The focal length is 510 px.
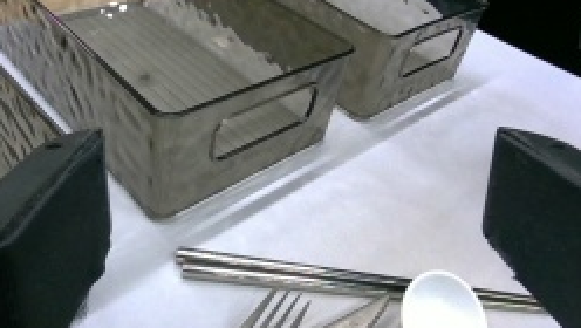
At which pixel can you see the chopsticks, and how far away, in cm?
(289, 272), 27.9 cm

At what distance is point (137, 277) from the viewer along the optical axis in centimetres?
25.6

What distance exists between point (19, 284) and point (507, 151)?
0.263ft

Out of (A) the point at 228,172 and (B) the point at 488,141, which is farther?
(B) the point at 488,141

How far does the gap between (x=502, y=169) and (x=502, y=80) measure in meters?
0.459

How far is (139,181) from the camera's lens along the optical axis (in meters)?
0.277

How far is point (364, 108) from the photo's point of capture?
0.398m

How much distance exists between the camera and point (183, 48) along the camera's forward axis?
0.432 meters

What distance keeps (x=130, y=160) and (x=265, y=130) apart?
117 mm

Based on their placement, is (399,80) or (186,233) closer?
(186,233)

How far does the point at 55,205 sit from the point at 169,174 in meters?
0.201

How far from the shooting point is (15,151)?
0.263m

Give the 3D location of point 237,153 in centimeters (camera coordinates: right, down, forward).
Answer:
(-3.1, -0.7, 29.9)

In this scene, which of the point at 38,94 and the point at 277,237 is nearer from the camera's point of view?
the point at 277,237

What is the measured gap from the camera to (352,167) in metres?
0.358

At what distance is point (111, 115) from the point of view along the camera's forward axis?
0.896 feet

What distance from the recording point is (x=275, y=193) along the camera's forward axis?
0.323 metres

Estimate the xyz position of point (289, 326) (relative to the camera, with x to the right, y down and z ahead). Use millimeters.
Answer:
(-1, 79, 256)
